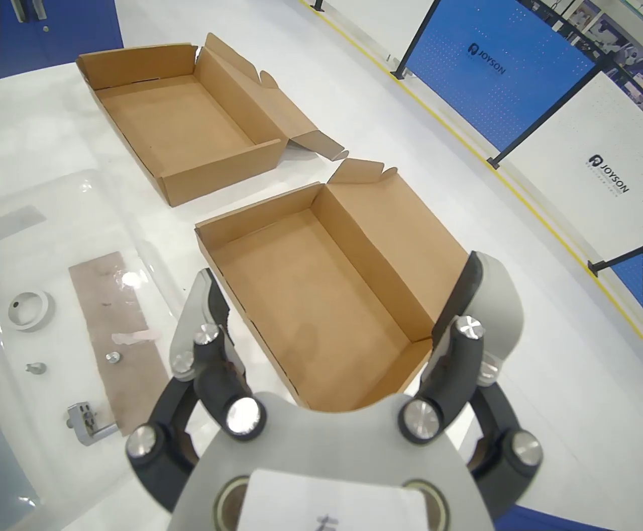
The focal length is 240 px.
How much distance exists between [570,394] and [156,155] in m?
2.440

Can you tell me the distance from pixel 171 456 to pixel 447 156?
2725 mm

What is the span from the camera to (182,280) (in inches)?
12.90

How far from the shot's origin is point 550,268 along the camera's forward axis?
6.781 ft

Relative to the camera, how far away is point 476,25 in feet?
6.647

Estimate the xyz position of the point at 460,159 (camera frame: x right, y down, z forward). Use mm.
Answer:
(1309, -956, 2366)

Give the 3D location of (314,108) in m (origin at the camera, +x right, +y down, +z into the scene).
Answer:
(-0.116, -1.171, 1.890)

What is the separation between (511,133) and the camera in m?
2.294

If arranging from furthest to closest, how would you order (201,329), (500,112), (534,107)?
(500,112)
(534,107)
(201,329)

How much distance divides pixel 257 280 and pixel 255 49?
2.529 meters

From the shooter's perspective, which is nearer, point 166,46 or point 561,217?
point 166,46

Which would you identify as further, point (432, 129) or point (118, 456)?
point (432, 129)

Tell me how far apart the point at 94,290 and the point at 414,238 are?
1.709 ft

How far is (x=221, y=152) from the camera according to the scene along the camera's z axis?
0.451m

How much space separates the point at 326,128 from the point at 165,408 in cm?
203.5

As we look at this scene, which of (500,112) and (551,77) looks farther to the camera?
(500,112)

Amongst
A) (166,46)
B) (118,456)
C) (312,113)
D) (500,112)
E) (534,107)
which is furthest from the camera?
(500,112)

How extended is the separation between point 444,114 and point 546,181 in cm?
125.7

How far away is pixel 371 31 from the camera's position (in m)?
2.714

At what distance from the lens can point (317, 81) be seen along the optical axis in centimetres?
209.8

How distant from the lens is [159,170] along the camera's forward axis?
1.261 feet

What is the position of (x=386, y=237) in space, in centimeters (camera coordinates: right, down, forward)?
(10.3, -3.2, 42.9)

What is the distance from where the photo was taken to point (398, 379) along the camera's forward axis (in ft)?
1.032
